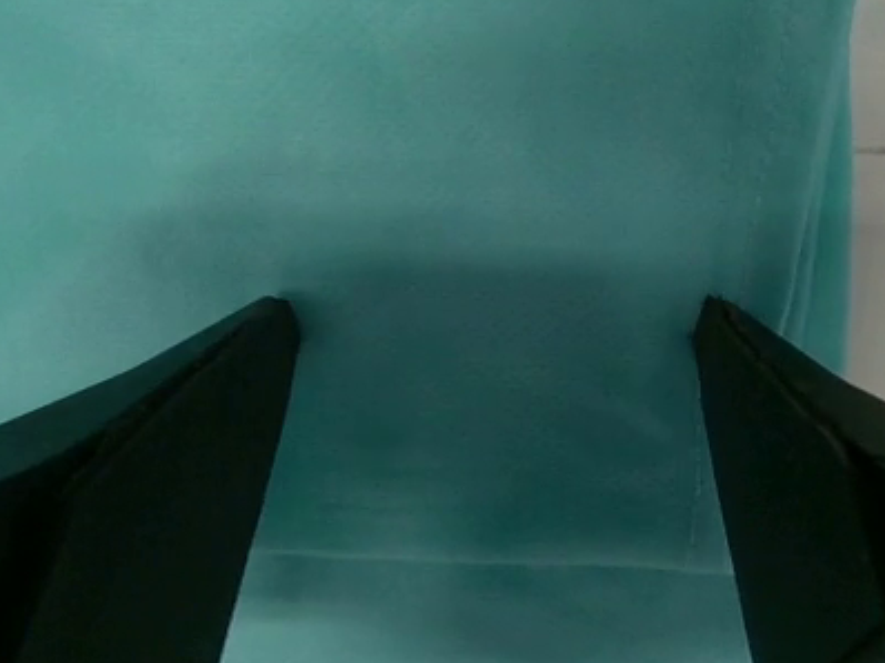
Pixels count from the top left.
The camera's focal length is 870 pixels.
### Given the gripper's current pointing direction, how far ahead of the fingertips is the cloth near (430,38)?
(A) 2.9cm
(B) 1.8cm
A

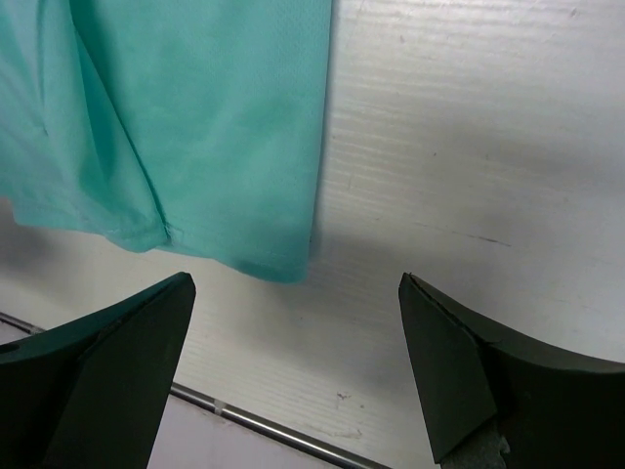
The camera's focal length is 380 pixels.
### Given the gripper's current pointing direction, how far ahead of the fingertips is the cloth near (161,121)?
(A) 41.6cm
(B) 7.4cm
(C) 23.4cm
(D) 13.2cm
B

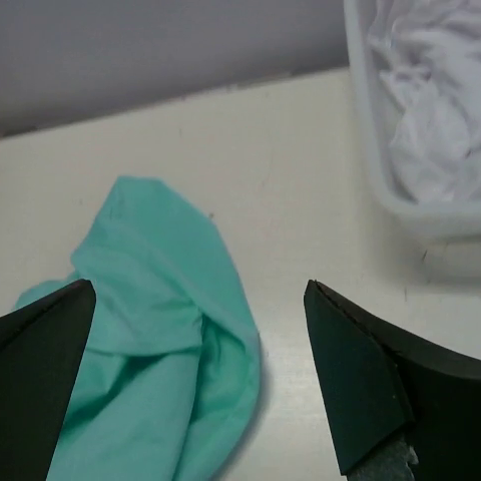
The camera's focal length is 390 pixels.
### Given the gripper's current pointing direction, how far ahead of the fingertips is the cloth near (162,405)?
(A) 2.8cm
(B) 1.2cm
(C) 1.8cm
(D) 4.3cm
A

